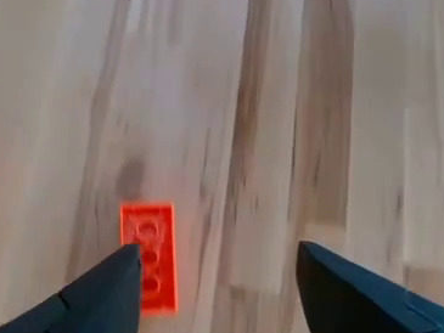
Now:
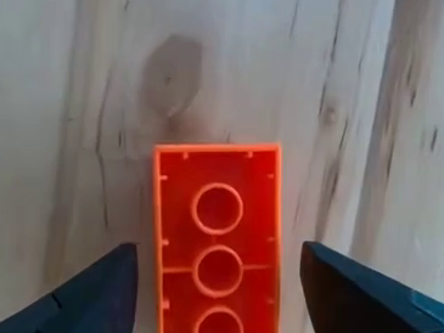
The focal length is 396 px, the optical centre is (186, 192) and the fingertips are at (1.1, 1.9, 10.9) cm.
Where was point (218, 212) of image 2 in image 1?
[148, 236]
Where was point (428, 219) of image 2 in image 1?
[257, 241]
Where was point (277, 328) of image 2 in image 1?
[174, 285]
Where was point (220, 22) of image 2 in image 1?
[152, 152]
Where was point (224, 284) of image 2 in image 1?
[152, 265]
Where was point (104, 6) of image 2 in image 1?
[101, 146]
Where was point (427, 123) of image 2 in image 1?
[253, 193]
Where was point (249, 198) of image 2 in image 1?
[161, 230]
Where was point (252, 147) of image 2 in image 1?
[161, 205]
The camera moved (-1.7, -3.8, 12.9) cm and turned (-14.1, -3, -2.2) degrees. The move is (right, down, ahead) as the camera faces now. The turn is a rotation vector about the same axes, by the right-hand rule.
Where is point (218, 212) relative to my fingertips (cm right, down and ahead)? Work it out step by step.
In image 1: (148, 236)
Lens distortion: small
Corrected for the turn = (148, 236) rotated by (14.1, 3, 2.2) degrees = (169, 137)
Parallax in y = 137 - 212 = -75 px
Pixels from centre = 137 - 192 = -55 px
Depth = (focal length × move down - pixels from centre × move ahead) / parallax = (396 × (-3.8) - (-55) × 12.9) / (-75) = (-1504.8 - (-709.5)) / (-75) = -795.3 / (-75) = 10.6 cm
Right of the camera = (x - centre x) × depth / focal length = (218 - 186) × 10.6 / 396 = 0.9 cm
Down from the camera = (y - centre y) × depth / focal length = (212 - 192) × 10.6 / 396 = 0.5 cm
From the fingertips = (right, down, depth) - fingertips = (0.9, 0.5, 10.6) - (1.1, 1.9, 10.9) = (-0.2, -1.4, -0.3) cm
Between the fingers? maybe
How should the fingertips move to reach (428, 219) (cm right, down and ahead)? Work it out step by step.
In image 1: (257, 241)
Lens distortion: small
Corrected for the turn = (257, 241) rotated by (14.1, 3, 2.2) degrees = (279, 146)
Parallax in x = 279 - 428 = -149 px
Pixels from centre = 279 - 186 = 93 px
Depth = (focal length × move right - pixels from centre × move ahead) / parallax = (396 × (-1.7) - 93 × 12.9) / (-149) = (-673.2 - 1199.7) / (-149) = -1872.9 / (-149) = 12.6 cm
Right of the camera = (x - centre x) × depth / focal length = (428 - 186) × 12.6 / 396 = 7.7 cm
Down from the camera = (y - centre y) × depth / focal length = (219 - 192) × 12.6 / 396 = 0.9 cm
From the fingertips = (right, down, depth) - fingertips = (7.7, 0.9, 12.6) - (1.1, 1.9, 10.9) = (6.6, -1.0, 1.7) cm
Between the fingers? no
